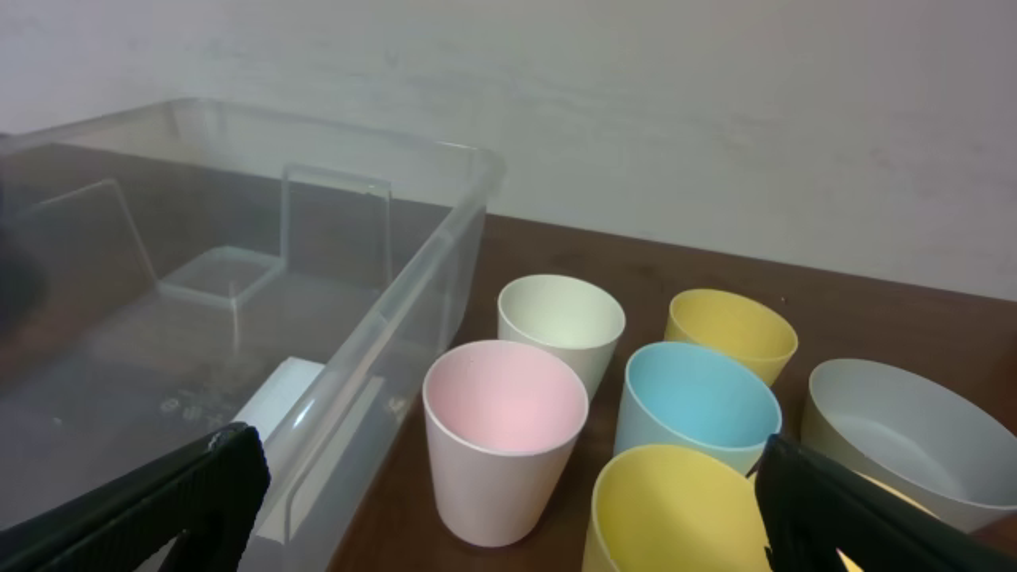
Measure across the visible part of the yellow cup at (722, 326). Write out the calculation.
Real span ≈ 7.8 cm
Endpoints: (671, 303), (790, 356)
Span in the image = √((790 − 671)² + (356 − 303)²) = 130 px
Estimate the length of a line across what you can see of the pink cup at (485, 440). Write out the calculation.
Real span ≈ 10.0 cm
Endpoints: (446, 526), (529, 346)
Span in the image = √((529 − 446)² + (526 − 346)²) = 198 px
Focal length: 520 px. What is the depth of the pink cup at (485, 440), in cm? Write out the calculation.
Depth = focal length × real span ÷ span in the image = 520 × 10.0 ÷ 198 = 26.3 cm
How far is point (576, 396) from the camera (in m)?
0.249
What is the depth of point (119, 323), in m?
0.368
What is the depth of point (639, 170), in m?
0.581
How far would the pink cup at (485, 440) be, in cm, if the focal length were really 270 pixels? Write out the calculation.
Depth = focal length × real span ÷ span in the image = 270 × 10.0 ÷ 198 = 13.6 cm
